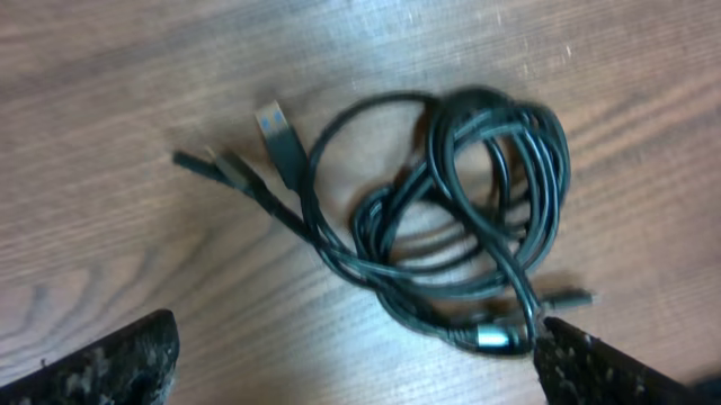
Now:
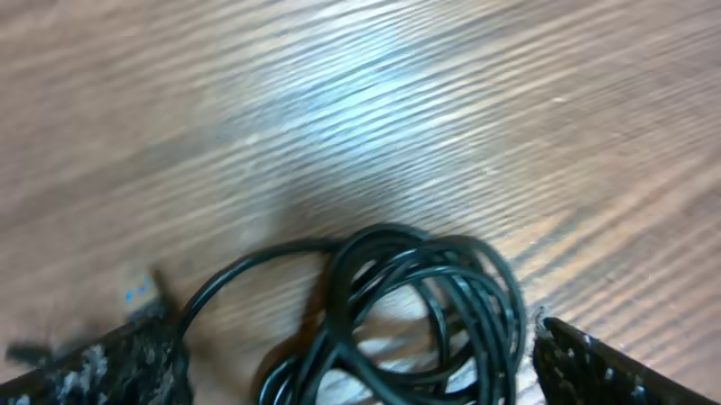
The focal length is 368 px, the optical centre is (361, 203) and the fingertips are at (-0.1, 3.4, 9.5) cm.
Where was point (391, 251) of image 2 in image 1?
[483, 108]
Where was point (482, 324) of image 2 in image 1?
[542, 174]
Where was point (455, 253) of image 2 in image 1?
[529, 118]
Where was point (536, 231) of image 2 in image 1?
[593, 110]
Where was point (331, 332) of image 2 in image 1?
[430, 166]
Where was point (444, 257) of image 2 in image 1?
[522, 119]
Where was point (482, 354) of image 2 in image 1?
[536, 199]
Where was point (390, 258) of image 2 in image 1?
[481, 113]
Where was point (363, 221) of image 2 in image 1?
[456, 81]
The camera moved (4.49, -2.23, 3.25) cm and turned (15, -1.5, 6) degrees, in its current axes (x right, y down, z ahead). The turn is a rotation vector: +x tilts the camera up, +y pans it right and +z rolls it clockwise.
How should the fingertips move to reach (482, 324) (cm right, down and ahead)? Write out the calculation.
Same point in image 1: (542, 174)
Lens distortion: small
With the camera's turn undone = (542, 174) rotated by (-15, 1.5, -6) degrees = (556, 251)
Disparity in x = 556 - 482 = 74 px
Pixels from centre = 556 - 361 = 195 px
Depth = (focal length * move right - pixels from centre * move ahead) / disparity = (368 * 4.49 - 195 * 3.25) / 74 = (1652.32 - 633.75) / 74 = 1018.57 / 74 = 13.8 cm
Right of the camera = (x - centre x) * depth / focal length = (482 - 361) * 13.8 / 368 = 4.5 cm
Down from the camera = (y - centre y) * depth / focal length = (324 - 203) * 13.8 / 368 = 4.5 cm
From the fingertips = (right, down, depth) - fingertips = (4.5, 4.5, 13.8) - (-0.1, 3.4, 9.5) = (4.6, 1.1, 4.3) cm
Would closing now pinch that exact spot? no
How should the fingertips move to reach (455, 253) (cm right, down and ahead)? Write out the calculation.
Same point in image 1: (529, 118)
Lens distortion: small
With the camera's turn undone = (529, 118) rotated by (-15, 1.5, -6) degrees = (531, 198)
Disparity in x = 531 - 455 = 76 px
Pixels from centre = 531 - 361 = 170 px
Depth = (focal length * move right - pixels from centre * move ahead) / disparity = (368 * 4.49 - 170 * 3.25) / 76 = (1652.32 - 552.5) / 76 = 1099.82 / 76 = 14.5 cm
Right of the camera = (x - centre x) * depth / focal length = (455 - 361) * 14.5 / 368 = 3.7 cm
Down from the camera = (y - centre y) * depth / focal length = (253 - 203) * 14.5 / 368 = 2.0 cm
From the fingertips = (right, down, depth) - fingertips = (3.7, 2.0, 14.5) - (-0.1, 3.4, 9.5) = (3.8, -1.4, 5.0) cm
Would closing now pinch that exact spot? no
